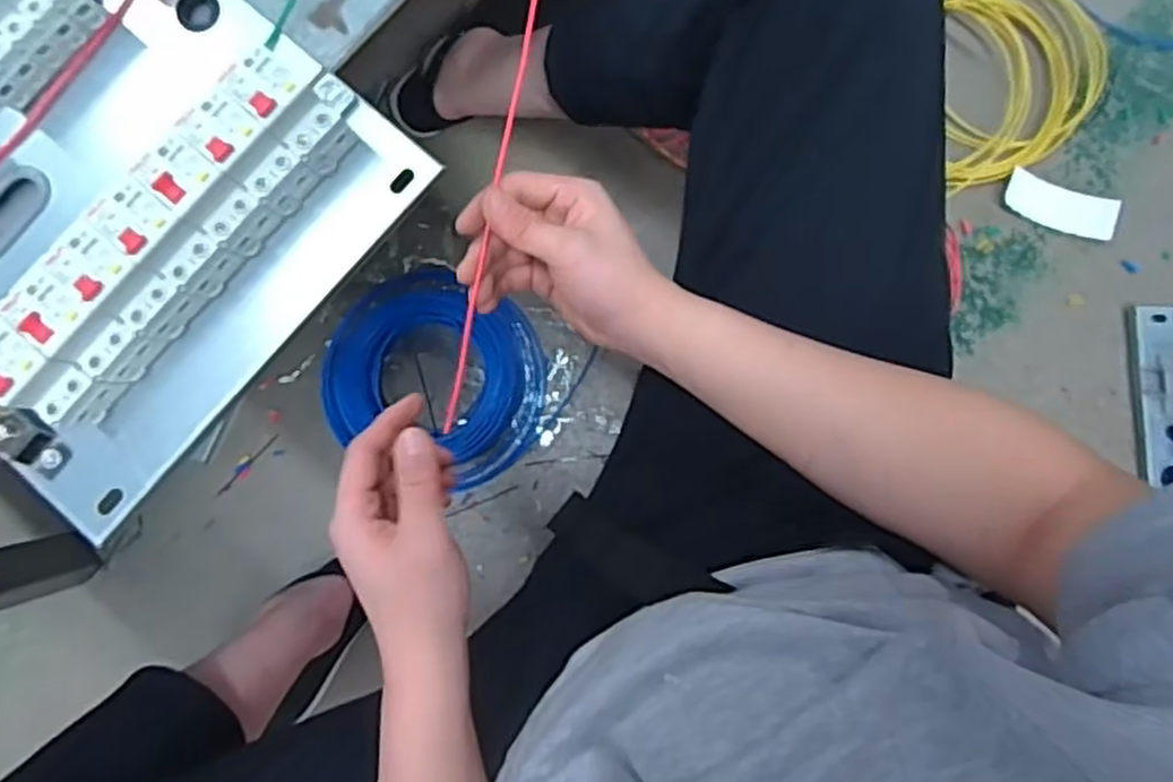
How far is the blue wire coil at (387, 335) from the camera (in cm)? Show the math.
Edge pixels: (320, 379), (546, 379)
True span ≈ 26.5 cm
Span in pixels = 546 - 320 = 226 px
Focal length ≈ 810 px
Depth = focal length * true span / span in pixels = 810 * 26.5 / 226 = 95.0 cm
